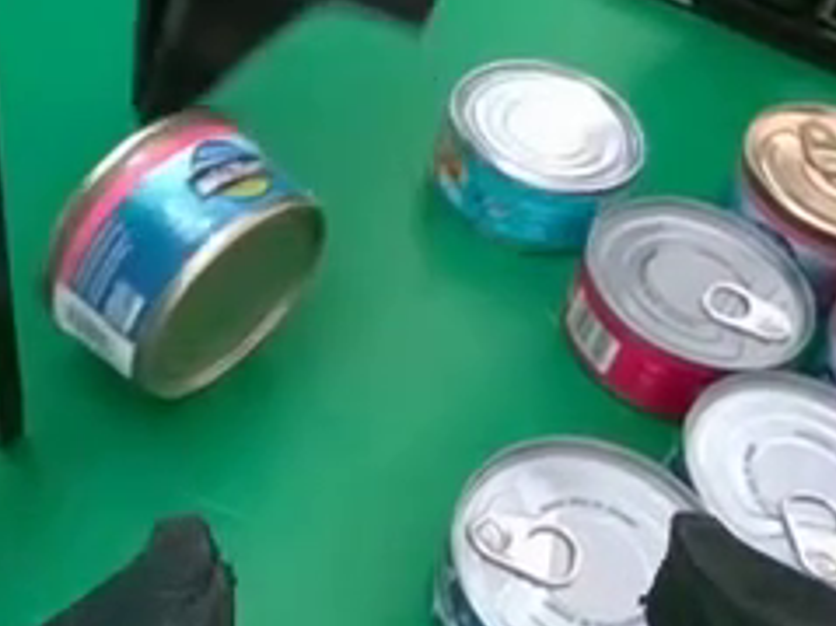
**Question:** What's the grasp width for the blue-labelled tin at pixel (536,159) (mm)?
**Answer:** 74 millimetres

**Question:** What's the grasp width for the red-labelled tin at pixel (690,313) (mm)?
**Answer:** 83 millimetres

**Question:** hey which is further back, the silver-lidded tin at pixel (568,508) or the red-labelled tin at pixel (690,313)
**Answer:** the red-labelled tin

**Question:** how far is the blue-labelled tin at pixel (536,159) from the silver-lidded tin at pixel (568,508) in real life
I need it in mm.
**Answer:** 162 millimetres

